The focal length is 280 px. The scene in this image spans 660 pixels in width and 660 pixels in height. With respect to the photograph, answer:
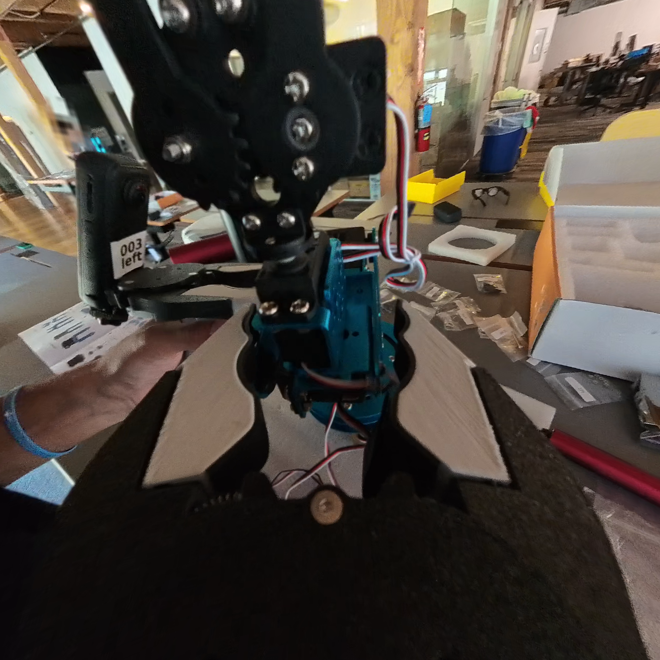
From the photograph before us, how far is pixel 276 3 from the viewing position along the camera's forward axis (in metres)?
0.064

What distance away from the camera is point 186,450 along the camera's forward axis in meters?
0.066

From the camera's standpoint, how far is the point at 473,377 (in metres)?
0.086

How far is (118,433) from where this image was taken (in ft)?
0.227

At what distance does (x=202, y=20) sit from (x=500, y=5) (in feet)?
22.587

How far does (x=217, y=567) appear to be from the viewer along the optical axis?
0.145ft

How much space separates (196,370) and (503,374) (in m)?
0.338

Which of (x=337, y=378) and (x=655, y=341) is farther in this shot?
(x=655, y=341)

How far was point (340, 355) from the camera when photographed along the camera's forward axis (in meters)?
0.118

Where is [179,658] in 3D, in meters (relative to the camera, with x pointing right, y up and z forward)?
(-0.020, -0.043, 0.036)

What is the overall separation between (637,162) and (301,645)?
923mm

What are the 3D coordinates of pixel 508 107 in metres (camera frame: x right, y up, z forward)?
(2.572, 3.205, 3.981)

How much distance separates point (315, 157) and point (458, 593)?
0.101 m

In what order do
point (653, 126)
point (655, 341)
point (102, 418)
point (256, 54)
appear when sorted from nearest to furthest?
point (256, 54)
point (102, 418)
point (655, 341)
point (653, 126)

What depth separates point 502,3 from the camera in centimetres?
429.3

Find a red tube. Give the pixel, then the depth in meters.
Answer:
(606,461), 0.225 meters

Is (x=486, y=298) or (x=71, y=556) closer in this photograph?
(x=71, y=556)

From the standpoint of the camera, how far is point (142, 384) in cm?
23.1
